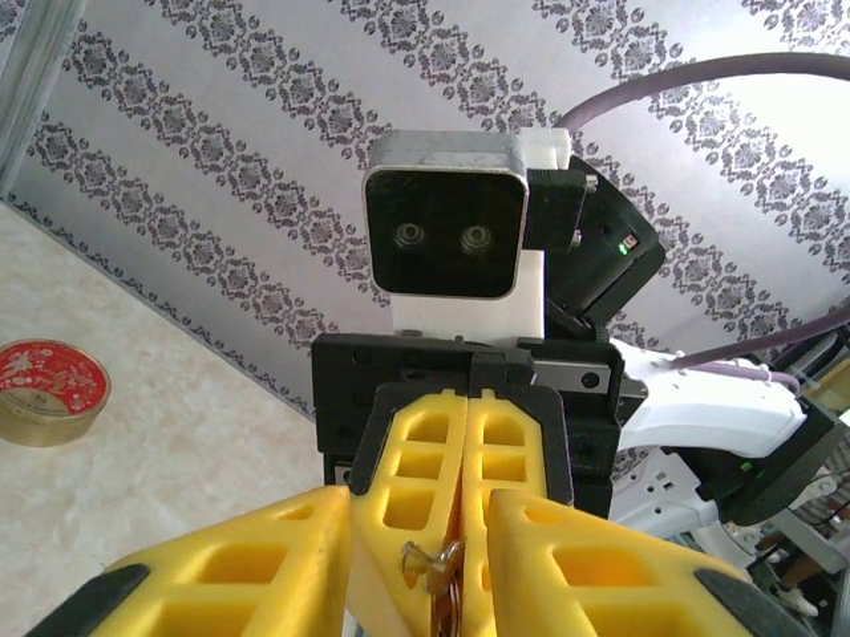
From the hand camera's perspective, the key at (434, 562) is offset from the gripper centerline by 1.7cm down.
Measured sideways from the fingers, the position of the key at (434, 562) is 0.3cm right.
